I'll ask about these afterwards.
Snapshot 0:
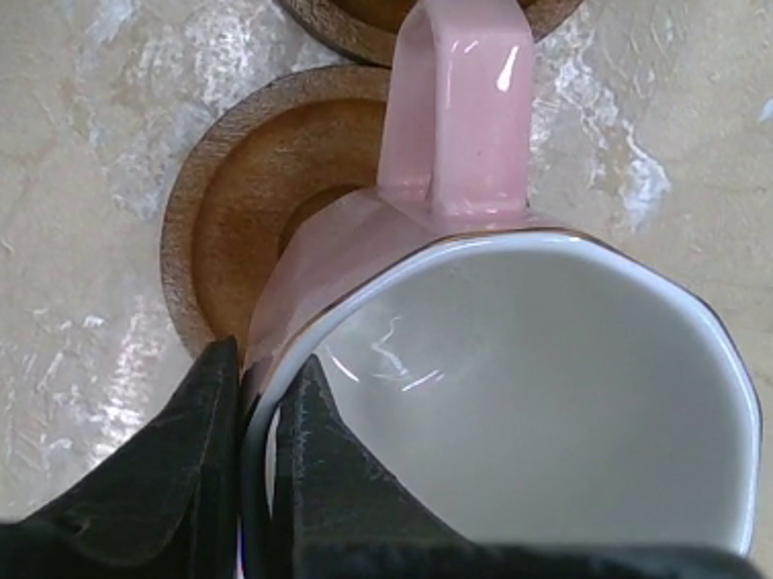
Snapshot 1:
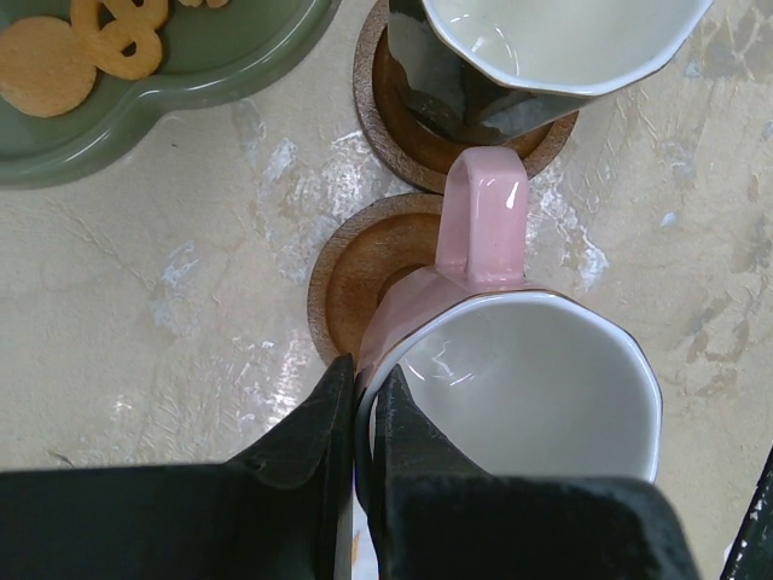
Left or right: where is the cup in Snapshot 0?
right
